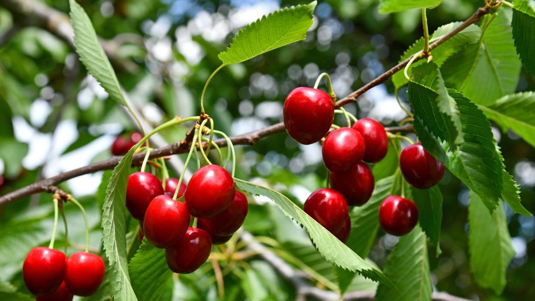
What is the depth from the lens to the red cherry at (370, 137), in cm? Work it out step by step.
Opposite edges: (365, 118), (379, 161)
Actual span across the view ~ 2.2 cm
Span in pixels = sqrt((379 - 365)**2 + (161 - 118)**2) = 45 px
Focal length ~ 1250 px
Depth = focal length * actual span / span in pixels = 1250 * 2.2 / 45 = 61.1 cm
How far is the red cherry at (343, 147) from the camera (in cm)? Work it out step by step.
Opposite edges: (341, 127), (341, 172)
Actual span across the view ~ 2.1 cm
Span in pixels = 172 - 127 = 45 px
Depth = focal length * actual span / span in pixels = 1250 * 2.1 / 45 = 58.3 cm
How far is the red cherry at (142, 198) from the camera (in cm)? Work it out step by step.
Opposite edges: (141, 171), (141, 221)
Actual span across the view ~ 2.4 cm
Span in pixels = 221 - 171 = 50 px
Depth = focal length * actual span / span in pixels = 1250 * 2.4 / 50 = 60.0 cm
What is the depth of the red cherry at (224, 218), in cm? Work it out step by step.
Opposite edges: (197, 227), (243, 193)
Actual span across the view ~ 2.7 cm
Span in pixels = sqrt((243 - 197)**2 + (227 - 193)**2) = 57 px
Depth = focal length * actual span / span in pixels = 1250 * 2.7 / 57 = 59.2 cm
